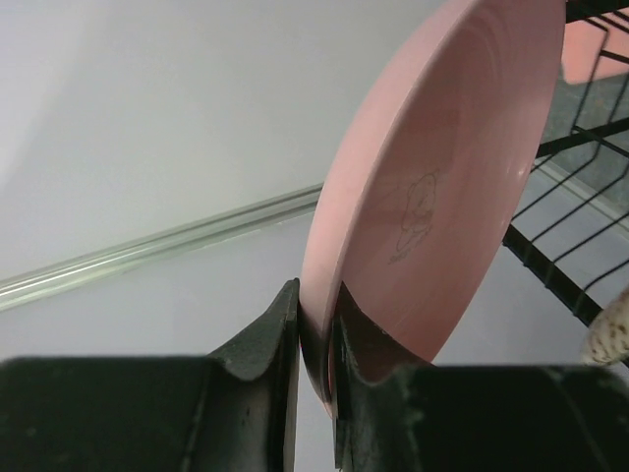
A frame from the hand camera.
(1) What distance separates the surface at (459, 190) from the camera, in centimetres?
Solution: About 21.1 centimetres
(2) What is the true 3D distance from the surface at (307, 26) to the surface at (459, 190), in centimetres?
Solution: About 36.8 centimetres
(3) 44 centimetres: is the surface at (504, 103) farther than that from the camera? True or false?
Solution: False
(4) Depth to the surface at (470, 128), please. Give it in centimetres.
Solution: About 18.6 centimetres
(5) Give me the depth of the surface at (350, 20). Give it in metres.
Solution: About 0.488 metres
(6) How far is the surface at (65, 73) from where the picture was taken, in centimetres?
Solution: About 42.2 centimetres
